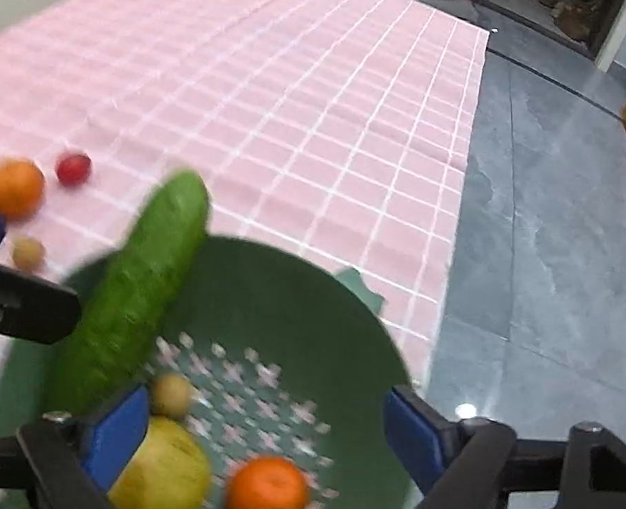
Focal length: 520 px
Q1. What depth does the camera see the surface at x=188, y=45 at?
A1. 22.8 in

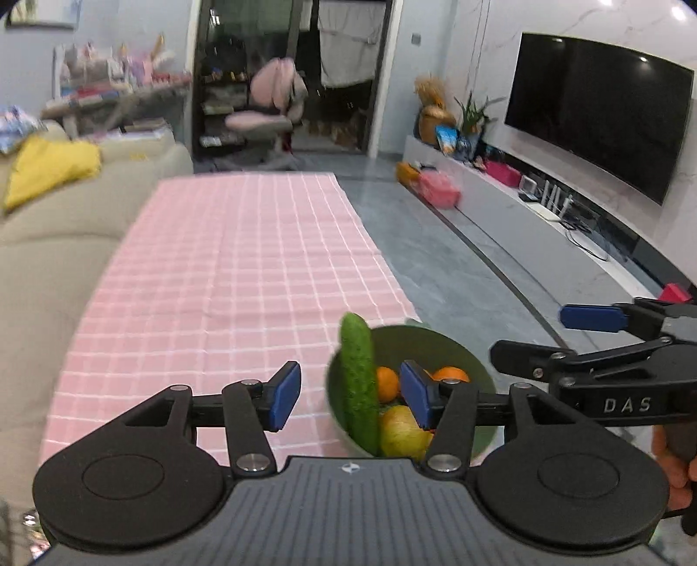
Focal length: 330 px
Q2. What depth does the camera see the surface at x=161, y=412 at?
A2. 3.2 in

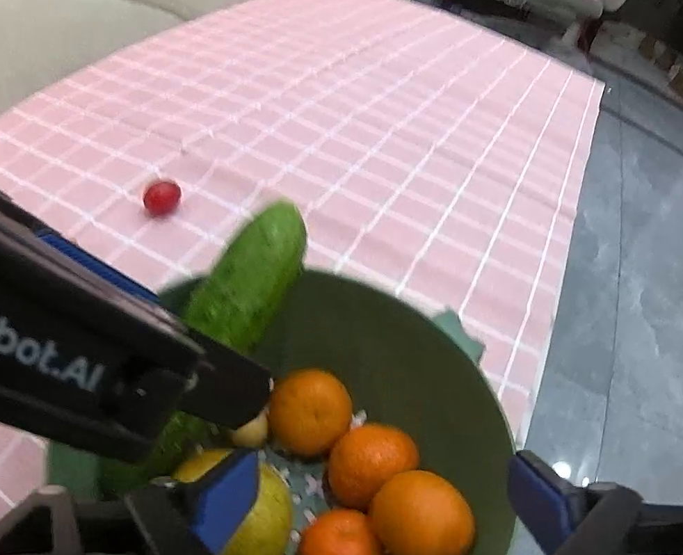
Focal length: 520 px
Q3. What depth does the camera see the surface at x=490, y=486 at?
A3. 8.2 in

